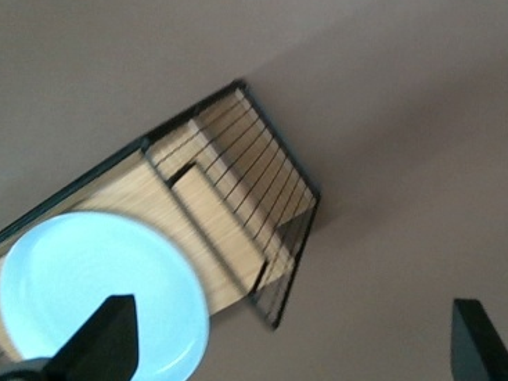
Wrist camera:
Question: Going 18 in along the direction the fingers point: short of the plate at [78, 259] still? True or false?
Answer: False.

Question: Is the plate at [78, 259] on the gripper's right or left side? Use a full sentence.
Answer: For alignment with the plate at [78, 259], the direction of travel is left.

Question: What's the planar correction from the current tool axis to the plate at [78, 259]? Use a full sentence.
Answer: The in-plane displacement from the gripper axis to the plate at [78, 259] amounts to 7.7 in to the left and 3.4 in down.

